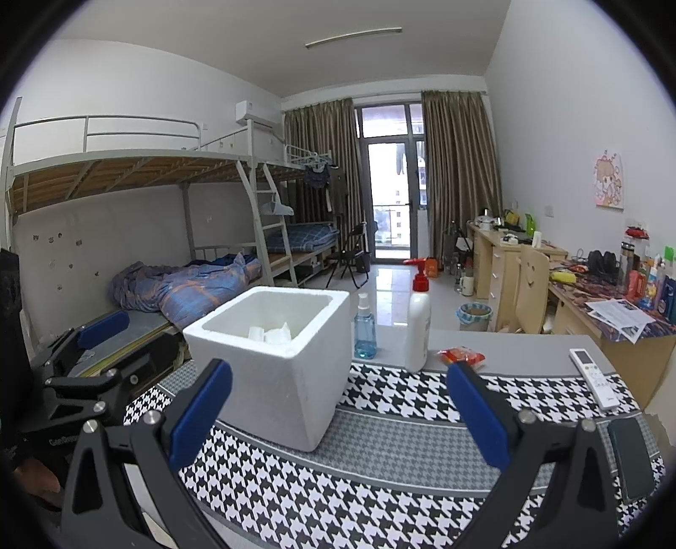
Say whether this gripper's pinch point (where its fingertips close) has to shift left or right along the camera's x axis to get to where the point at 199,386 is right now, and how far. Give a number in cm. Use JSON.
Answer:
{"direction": "left", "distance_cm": 5.5}

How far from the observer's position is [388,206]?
3.896m

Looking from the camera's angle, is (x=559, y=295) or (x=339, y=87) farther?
(x=339, y=87)

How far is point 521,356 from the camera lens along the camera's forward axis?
0.421m

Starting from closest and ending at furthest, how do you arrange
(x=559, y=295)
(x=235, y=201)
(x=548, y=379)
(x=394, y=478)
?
(x=394, y=478)
(x=548, y=379)
(x=559, y=295)
(x=235, y=201)

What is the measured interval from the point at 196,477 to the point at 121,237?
7.708 feet

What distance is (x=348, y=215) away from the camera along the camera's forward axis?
3.914 meters

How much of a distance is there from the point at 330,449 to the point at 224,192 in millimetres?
3288

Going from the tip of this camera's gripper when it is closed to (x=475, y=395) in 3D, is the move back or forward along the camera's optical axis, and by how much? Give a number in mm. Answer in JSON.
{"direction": "back", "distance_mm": 48}

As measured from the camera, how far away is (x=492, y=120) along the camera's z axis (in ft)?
9.008

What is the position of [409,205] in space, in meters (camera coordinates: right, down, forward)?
(1.091, -1.272, 3.769)

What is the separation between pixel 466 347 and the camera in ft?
1.597

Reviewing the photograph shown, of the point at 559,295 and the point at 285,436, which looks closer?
the point at 285,436

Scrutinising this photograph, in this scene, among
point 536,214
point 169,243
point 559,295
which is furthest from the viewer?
point 169,243

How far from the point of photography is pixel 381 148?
363.7 cm

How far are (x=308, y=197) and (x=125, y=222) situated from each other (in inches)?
113.86

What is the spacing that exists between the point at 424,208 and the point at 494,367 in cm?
368.3

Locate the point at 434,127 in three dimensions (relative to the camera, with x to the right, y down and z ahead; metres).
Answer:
(1.395, -2.334, 3.059)

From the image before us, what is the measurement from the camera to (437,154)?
3.186m

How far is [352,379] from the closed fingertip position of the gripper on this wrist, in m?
0.334

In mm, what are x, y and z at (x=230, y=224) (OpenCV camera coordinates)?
(-1383, -815, 3046)

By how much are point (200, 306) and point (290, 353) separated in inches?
53.42

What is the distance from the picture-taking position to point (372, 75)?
3.020 metres

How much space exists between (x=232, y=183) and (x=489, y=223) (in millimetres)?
3145

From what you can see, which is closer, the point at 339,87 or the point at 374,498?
the point at 374,498

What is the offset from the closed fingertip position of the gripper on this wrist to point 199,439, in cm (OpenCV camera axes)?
(-5.2, 1.9, -5.7)

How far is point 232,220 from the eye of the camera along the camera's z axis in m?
3.076
